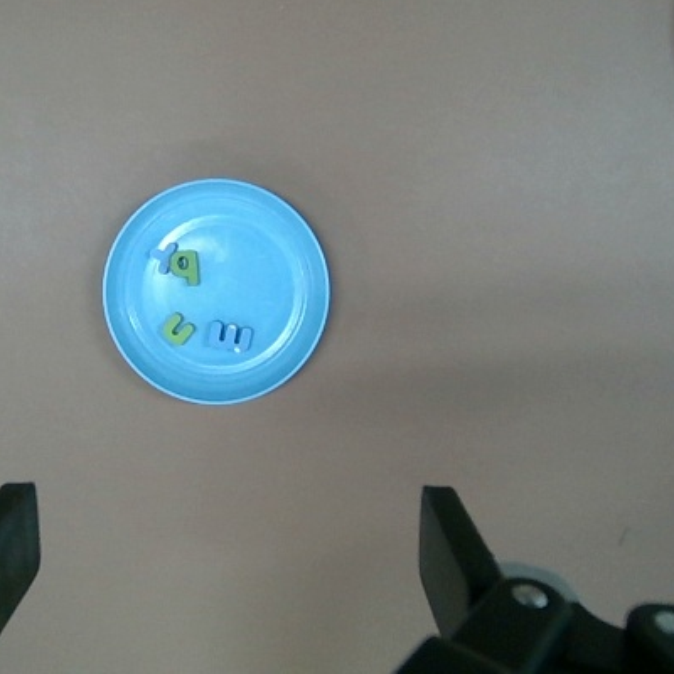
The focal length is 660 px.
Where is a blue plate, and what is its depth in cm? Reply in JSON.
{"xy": [218, 270], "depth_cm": 59.9}
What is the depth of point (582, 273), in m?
0.62
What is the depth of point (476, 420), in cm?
62.1
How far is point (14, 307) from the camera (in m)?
0.59
